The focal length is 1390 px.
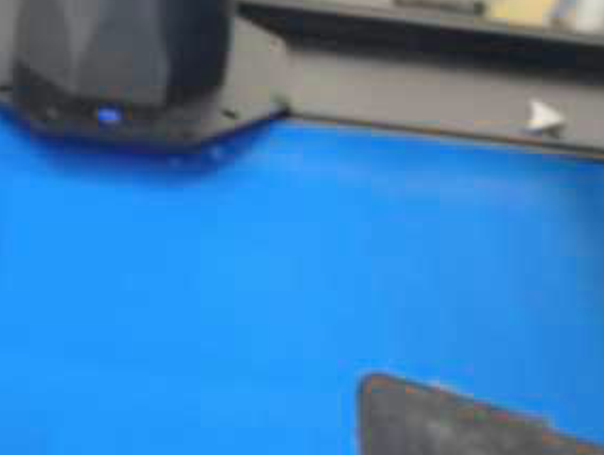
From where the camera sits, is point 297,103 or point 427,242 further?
point 297,103

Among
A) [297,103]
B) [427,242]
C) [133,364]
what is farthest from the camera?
[297,103]

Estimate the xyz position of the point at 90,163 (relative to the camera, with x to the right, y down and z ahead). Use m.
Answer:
(-0.111, -0.034, 0.730)

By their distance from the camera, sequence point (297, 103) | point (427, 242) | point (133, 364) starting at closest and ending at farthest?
point (133, 364), point (427, 242), point (297, 103)

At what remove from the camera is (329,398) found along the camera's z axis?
617mm

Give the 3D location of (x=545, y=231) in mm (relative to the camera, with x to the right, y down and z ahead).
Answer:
(128, 3, 752)

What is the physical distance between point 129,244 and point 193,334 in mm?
70

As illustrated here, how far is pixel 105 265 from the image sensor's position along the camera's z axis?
2.172ft

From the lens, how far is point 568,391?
65.0cm

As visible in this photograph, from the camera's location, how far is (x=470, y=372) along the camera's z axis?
649 mm

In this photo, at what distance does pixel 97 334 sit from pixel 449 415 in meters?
0.489

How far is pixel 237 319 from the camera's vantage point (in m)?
0.649

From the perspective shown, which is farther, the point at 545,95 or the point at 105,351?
the point at 545,95

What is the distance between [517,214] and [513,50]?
0.196m

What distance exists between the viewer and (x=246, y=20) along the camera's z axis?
0.907 meters

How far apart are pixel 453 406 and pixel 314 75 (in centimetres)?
71.0

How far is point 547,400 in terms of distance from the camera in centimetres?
64.3

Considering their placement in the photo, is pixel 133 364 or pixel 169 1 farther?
pixel 169 1

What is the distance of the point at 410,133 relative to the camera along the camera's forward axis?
807 mm

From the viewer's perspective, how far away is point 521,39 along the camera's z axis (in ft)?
3.029

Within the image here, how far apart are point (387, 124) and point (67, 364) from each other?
283 millimetres

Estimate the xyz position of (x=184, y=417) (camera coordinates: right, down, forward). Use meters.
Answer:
(-0.050, 0.081, 0.588)

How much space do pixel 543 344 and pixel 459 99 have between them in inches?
9.04
